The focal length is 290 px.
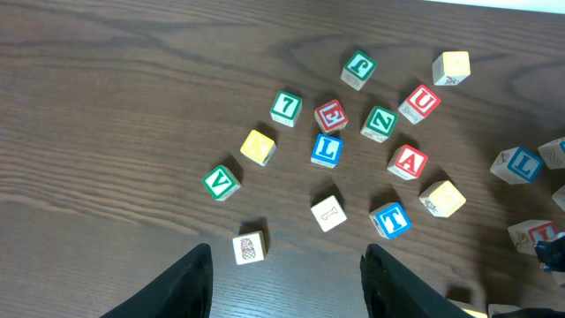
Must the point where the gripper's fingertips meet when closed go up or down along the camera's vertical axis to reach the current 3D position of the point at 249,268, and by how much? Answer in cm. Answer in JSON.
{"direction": "down", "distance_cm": 9.6}

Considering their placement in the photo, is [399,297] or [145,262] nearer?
[399,297]

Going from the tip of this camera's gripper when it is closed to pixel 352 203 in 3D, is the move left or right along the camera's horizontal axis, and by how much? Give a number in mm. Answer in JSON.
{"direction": "right", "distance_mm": 83}

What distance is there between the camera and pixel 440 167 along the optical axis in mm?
348

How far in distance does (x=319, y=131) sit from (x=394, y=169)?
0.330 feet

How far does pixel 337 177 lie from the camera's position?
0.353 metres

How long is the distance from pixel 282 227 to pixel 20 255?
0.332m

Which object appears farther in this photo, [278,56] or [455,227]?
[278,56]

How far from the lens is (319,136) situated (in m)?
0.330

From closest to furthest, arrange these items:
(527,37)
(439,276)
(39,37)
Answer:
(439,276) → (527,37) → (39,37)

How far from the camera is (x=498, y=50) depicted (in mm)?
369

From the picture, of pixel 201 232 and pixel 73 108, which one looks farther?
pixel 73 108

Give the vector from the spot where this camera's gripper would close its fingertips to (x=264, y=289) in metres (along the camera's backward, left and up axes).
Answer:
(-0.241, 0.023, -0.119)

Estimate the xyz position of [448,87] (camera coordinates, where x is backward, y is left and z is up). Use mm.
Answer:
(-364, -209, 93)

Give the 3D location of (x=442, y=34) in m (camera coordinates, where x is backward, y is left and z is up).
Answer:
(-0.376, -0.209, 0.166)

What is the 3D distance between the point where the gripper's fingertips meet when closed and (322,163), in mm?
253

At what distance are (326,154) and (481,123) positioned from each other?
204 millimetres

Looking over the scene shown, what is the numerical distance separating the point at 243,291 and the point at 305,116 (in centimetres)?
22.5

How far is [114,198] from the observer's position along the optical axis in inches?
14.28

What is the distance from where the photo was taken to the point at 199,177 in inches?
14.24

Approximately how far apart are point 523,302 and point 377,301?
0.359 m

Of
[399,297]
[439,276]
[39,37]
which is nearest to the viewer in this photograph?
[399,297]

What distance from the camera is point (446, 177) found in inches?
13.62

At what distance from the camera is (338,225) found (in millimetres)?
343

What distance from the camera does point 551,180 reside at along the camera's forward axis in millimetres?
339

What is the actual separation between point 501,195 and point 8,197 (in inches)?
24.42

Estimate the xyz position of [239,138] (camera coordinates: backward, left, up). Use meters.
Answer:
(-0.367, 0.057, 0.027)
